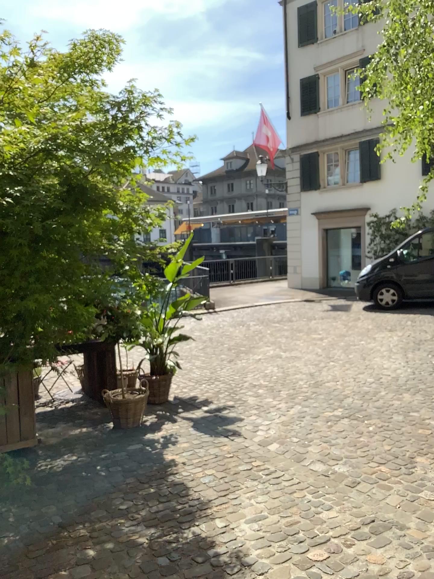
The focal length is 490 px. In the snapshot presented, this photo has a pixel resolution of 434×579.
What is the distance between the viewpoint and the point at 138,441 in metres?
4.11

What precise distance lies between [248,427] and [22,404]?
191 cm

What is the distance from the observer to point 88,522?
280cm

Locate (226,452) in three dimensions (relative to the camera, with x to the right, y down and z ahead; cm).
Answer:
(6, 128, 380)

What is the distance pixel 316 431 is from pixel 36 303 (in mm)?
2557

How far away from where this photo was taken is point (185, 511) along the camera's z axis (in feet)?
9.54

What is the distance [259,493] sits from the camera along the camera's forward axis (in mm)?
3096

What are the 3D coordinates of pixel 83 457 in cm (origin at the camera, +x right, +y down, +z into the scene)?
(-105, 132, 381)

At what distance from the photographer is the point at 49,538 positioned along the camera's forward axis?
2.63m

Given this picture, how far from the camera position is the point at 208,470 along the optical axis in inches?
137

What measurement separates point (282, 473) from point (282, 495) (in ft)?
1.11

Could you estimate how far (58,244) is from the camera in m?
2.85

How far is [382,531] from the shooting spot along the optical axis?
8.50 feet

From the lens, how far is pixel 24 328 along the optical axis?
290 cm

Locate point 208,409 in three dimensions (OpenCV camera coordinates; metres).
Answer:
(-0.10, 1.22, 4.86)
